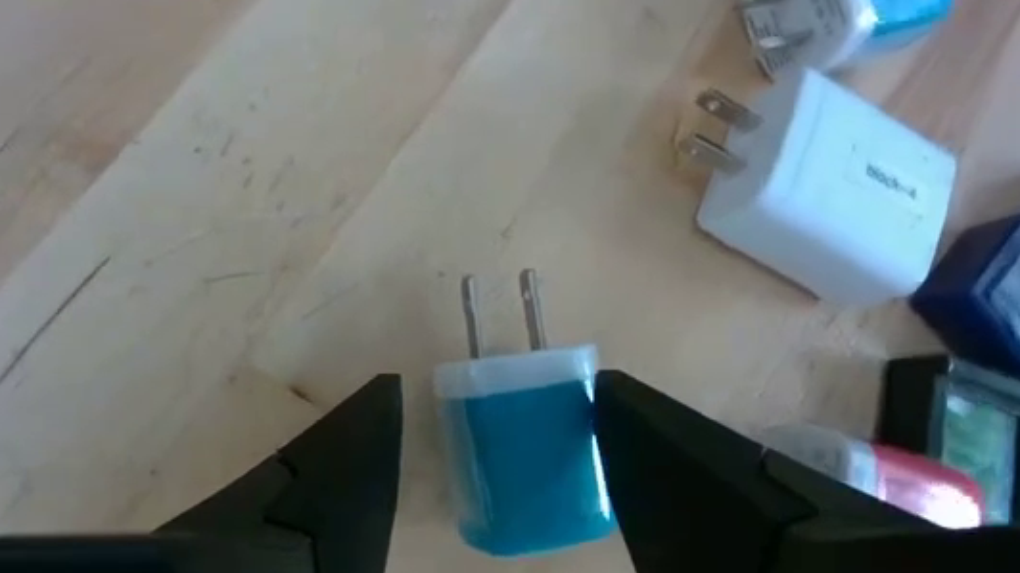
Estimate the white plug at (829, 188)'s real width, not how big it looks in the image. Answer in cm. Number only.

5.1

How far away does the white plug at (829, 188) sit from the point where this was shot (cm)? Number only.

13.4

